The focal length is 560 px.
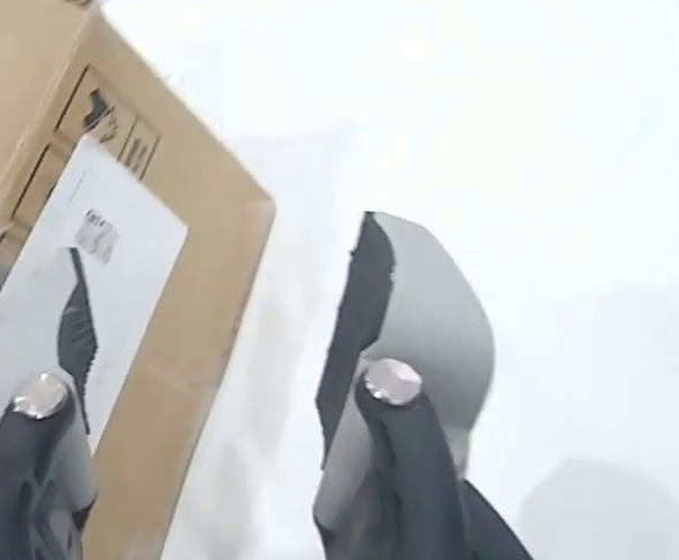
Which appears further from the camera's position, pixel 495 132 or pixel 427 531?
pixel 495 132

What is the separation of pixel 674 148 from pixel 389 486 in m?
0.238

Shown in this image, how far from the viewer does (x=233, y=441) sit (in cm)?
27.8

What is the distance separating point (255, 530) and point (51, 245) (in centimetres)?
15.7

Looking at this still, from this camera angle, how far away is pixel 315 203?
0.323m

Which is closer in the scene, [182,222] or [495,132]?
[182,222]

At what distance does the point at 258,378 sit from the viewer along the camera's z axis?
11.36 inches

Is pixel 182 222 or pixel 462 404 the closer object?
pixel 462 404

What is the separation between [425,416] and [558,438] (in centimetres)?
16.3

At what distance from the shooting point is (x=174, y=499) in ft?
0.889

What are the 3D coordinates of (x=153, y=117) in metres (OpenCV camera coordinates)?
(-0.083, -0.073, 0.236)

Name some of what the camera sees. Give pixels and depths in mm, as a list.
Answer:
- labelled box wall [131,249]: 231 mm

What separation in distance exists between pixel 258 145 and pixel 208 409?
175mm

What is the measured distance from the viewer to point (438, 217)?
28.6 centimetres

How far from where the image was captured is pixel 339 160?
12.95 inches

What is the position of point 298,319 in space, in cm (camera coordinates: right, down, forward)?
(-2.3, 2.0, 29.4)

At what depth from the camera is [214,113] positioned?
0.398 meters

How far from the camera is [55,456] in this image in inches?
3.05
